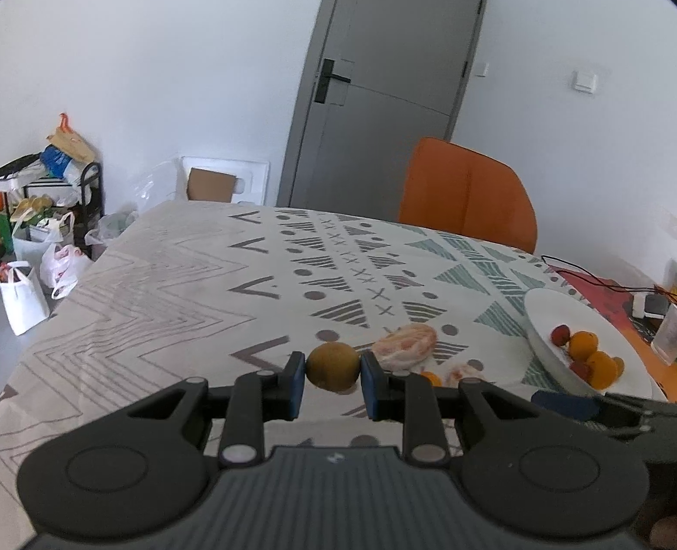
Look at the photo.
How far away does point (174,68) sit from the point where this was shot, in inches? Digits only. 46.0
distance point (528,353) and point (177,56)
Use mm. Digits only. 1717
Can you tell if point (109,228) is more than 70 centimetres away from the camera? yes
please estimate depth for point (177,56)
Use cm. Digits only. 114.0
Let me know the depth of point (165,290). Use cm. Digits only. 24.5
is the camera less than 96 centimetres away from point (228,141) no
